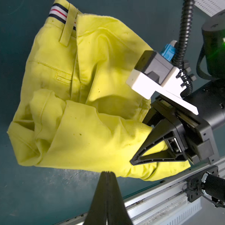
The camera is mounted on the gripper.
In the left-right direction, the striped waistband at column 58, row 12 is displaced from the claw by 6 cm to the left.
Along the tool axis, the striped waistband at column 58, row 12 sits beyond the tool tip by 13 cm.
